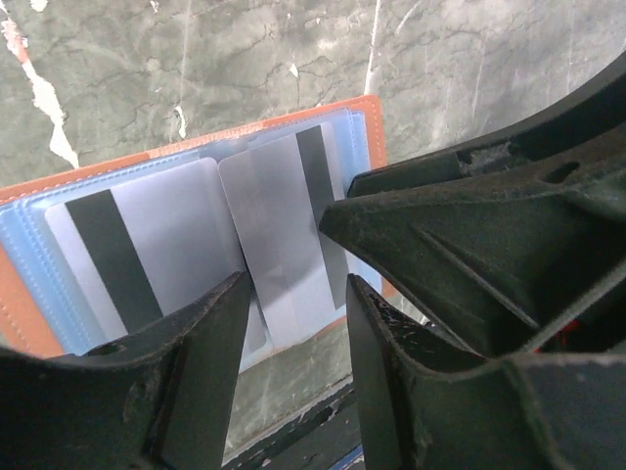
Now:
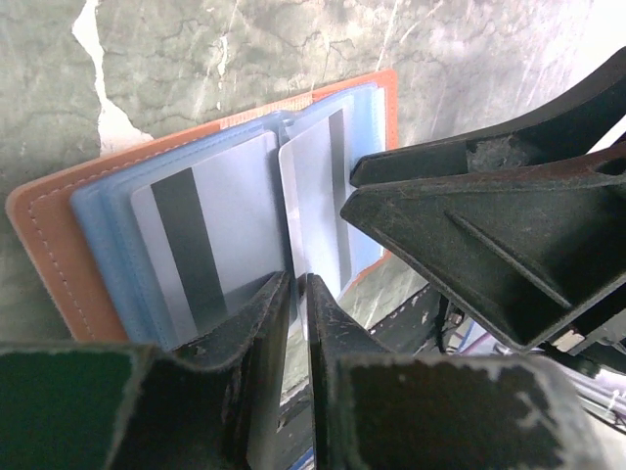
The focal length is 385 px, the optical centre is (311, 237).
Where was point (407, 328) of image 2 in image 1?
hidden
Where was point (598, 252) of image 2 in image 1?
[584, 266]
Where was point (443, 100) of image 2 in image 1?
[484, 69]
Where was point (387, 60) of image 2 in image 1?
[382, 57]
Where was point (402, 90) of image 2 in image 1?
[413, 80]
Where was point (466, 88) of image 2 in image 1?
[521, 44]
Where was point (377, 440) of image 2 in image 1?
on the gripper
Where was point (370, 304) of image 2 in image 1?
hidden
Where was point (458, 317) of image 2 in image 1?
hidden
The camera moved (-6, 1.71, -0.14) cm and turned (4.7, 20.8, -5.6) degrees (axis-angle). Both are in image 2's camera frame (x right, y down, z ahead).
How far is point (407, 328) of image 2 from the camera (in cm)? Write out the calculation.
Match in image 1: hidden, so can't triangulate
Depth by eye: about 30.9 cm
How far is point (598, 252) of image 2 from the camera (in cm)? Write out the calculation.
Match in image 1: (584, 266)
Lens distortion: small
Corrected for the turn = (584, 266) rotated by (-4.7, -20.8, 5.6) degrees = (408, 308)
Parallax in x = 408 - 598 = -190 px
Pixels from centre = 408 - 311 = 97 px
Depth = (focal length * move right - pixels from centre * move ahead) / parallax = (385 * (-6) - 97 * (-0.14)) / (-190) = (-2310 - (-13.58)) / (-190) = -2296.42 / (-190) = 12.1 cm
